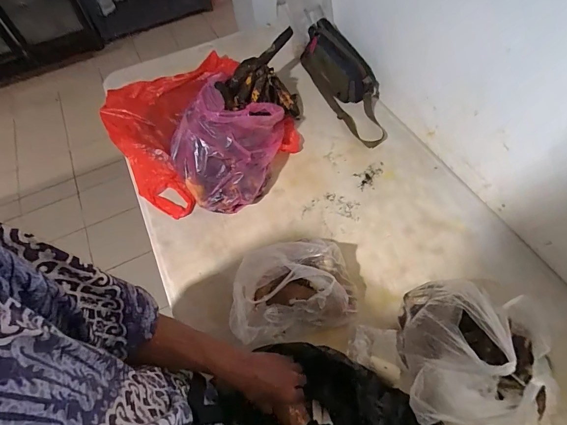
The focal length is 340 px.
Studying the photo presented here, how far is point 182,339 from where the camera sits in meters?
0.48

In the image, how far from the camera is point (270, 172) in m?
0.89

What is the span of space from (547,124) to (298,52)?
71.1 centimetres

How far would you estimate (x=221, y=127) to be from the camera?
0.73 meters

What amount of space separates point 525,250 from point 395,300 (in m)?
0.31

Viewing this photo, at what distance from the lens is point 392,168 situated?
2.881 ft

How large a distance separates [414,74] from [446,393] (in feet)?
2.58

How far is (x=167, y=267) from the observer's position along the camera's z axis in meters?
0.75

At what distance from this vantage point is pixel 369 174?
879 mm

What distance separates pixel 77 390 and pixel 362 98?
2.975 ft

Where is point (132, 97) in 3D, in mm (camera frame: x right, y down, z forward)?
(-414, -315, 937)

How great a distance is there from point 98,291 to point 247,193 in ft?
1.56

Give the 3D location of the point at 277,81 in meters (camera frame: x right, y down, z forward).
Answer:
(-0.016, -0.366, 0.949)

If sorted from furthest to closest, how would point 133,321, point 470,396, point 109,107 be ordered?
point 109,107, point 470,396, point 133,321

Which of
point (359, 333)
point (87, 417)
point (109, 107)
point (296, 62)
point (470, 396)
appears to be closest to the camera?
point (87, 417)

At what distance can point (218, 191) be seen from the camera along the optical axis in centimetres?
80.2

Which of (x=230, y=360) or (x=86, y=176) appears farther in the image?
(x=86, y=176)

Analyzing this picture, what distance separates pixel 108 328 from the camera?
1.337ft

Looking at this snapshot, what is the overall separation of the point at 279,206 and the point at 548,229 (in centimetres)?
56.5

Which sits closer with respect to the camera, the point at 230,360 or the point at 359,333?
the point at 230,360

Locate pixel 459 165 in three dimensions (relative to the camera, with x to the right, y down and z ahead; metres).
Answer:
(0.431, -0.115, 0.838)

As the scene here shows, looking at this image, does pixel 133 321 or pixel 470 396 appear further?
pixel 470 396

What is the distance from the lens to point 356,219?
2.667 feet
